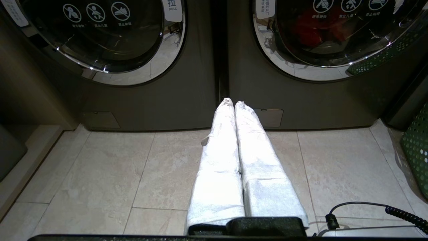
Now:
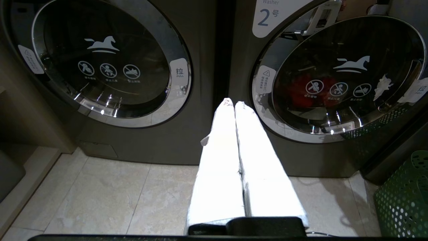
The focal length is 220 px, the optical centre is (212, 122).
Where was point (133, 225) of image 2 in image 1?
[141, 190]
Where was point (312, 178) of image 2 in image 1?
[330, 130]
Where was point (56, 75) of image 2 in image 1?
[41, 26]
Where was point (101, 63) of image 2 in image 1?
[87, 4]
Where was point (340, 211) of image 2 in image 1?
[364, 159]
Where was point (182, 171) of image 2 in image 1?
[188, 136]
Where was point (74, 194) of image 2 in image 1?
[78, 167]
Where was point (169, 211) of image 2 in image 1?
[178, 175]
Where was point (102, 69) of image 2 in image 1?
[88, 11]
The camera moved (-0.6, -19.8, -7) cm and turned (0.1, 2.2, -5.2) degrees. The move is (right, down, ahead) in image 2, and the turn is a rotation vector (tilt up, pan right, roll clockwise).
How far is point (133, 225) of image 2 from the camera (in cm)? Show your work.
Match in image 1: (141, 190)
Lens distortion: small
Corrected for the turn = (141, 190) rotated by (-0.1, -2.2, 5.2) degrees = (126, 184)
Disparity in y = 184 − 225 = -41 px
Pixels from centre = 184 − 122 = 62 px
Depth = (focal length × move down − pixels from centre × move ahead) ÷ disparity = (220 × (-19.8) − 62 × (-7)) ÷ (-41) = (-4356 − (-434)) ÷ (-41) = -3922 ÷ (-41) = 95.7 cm
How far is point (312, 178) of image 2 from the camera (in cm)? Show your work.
Match in image 1: (330, 130)
Lens distortion: small
Corrected for the turn = (330, 130) rotated by (-0.1, -2.2, 5.2) degrees = (318, 140)
Disparity in y = 140 − 178 = -38 px
Pixels from centre = 140 − 122 = 18 px
Depth = (focal length × move down − pixels from centre × move ahead) ÷ disparity = (220 × (-19.8) − 18 × (-7)) ÷ (-38) = (-4356 − (-126)) ÷ (-38) = -4230 ÷ (-38) = 111.3 cm
